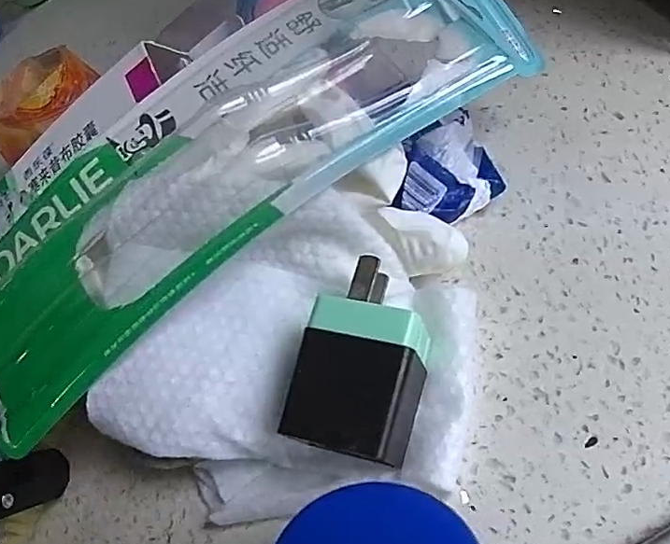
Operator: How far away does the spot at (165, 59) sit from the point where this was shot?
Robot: 17.9 centimeters
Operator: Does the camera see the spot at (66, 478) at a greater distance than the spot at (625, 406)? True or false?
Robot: true
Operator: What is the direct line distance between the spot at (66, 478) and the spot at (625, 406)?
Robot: 19.5 centimeters
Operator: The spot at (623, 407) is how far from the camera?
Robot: 14.8 centimeters
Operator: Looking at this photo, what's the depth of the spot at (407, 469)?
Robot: 15.5 centimeters
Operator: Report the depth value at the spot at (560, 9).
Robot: 24.7 centimeters
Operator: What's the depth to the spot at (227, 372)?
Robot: 15.8 centimeters
